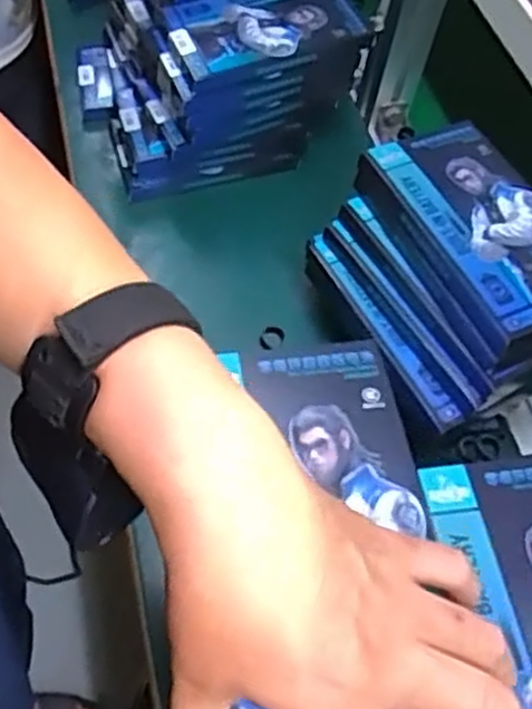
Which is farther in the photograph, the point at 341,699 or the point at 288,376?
the point at 288,376

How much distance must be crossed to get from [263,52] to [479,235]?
23.7 cm

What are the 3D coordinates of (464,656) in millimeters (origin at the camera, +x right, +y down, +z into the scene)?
(69, 105, 303)

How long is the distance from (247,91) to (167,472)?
45.1 centimetres

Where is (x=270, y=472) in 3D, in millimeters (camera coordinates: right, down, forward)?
(1, 40, 282)

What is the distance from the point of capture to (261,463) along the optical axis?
0.922 feet

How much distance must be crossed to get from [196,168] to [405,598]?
477 mm

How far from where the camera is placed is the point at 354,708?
10.95 inches

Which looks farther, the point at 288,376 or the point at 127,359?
the point at 288,376

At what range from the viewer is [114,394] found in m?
0.277

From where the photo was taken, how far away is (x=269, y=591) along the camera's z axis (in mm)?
268

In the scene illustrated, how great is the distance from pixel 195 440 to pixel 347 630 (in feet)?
0.266

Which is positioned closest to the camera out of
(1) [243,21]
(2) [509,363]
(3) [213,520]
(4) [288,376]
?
(3) [213,520]

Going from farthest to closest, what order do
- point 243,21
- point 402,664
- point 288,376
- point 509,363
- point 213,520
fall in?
1. point 243,21
2. point 509,363
3. point 288,376
4. point 402,664
5. point 213,520

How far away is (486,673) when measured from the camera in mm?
301

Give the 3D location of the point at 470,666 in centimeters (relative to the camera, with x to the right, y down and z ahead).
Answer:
(7.0, 10.7, 30.1)

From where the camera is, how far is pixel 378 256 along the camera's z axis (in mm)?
552

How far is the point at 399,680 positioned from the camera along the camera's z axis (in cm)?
29.1

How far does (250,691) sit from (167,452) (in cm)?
8.4

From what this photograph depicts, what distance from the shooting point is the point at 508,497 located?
1.318 feet

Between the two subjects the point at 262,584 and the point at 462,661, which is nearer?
the point at 262,584

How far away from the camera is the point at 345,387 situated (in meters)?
0.369

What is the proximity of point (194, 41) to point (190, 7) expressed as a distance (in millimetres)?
29
